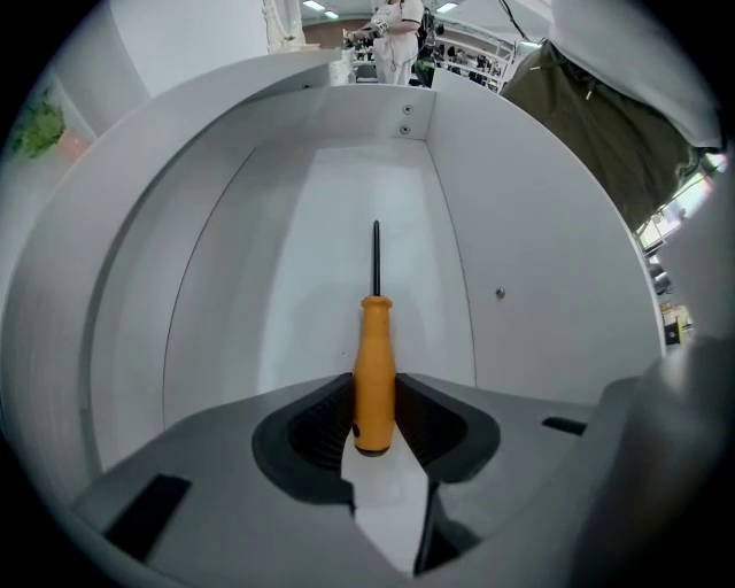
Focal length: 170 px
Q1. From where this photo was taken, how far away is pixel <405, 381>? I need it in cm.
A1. Pixel <405, 381> is at a depth of 8.9 cm.

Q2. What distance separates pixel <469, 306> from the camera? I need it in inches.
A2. Pixel <469, 306> appears at a camera distance of 4.9 in.

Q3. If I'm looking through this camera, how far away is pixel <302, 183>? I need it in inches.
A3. The distance from the camera to pixel <302, 183> is 6.6 in.

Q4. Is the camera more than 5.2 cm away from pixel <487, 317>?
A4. Yes

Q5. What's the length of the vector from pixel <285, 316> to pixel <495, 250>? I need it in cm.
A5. The direct distance between pixel <285, 316> and pixel <495, 250> works out to 15.1 cm.

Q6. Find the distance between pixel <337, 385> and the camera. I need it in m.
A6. From where the picture was taken, pixel <337, 385> is about 0.085 m away.

